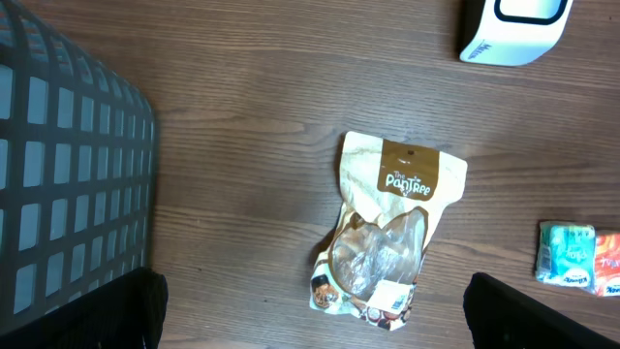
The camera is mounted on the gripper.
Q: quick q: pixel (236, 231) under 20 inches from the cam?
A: Yes.
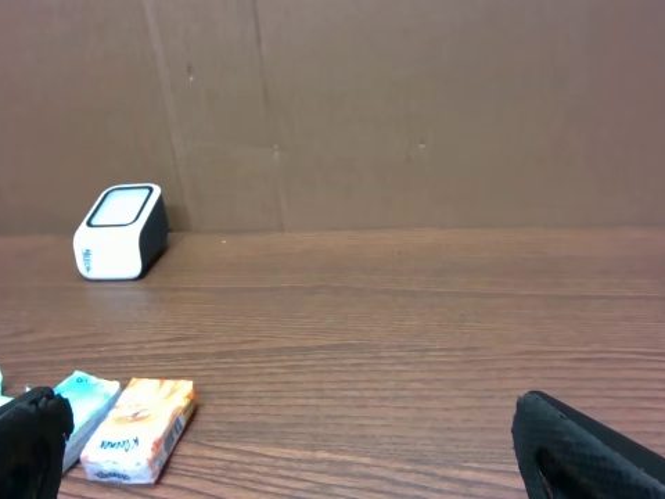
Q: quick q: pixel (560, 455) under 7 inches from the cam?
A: Yes.
